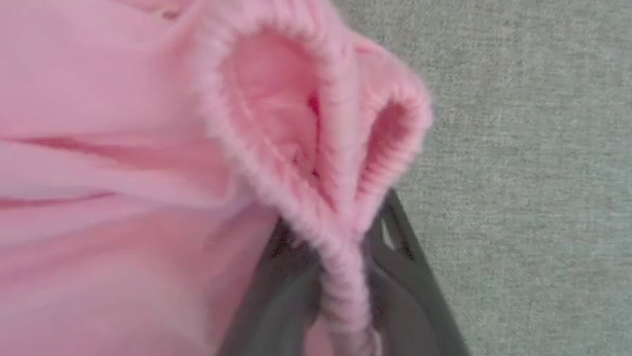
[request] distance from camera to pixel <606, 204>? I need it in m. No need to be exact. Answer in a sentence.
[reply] The camera is 0.13 metres from pixel <606, 204>.
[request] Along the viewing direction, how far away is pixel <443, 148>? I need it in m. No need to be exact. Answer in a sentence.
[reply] Pixel <443, 148> sits about 0.12 metres away.
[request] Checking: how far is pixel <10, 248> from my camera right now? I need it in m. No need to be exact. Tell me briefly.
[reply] Roughly 0.11 metres from the viewpoint.
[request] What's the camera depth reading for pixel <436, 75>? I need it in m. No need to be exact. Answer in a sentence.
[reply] The depth is 0.11 metres.
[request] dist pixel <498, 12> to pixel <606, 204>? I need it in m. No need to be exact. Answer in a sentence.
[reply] That's roughly 0.06 metres.
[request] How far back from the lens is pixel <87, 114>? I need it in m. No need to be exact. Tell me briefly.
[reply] Somewhere near 0.10 metres.
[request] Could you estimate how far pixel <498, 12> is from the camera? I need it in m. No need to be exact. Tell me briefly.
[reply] 0.11 metres, roughly.
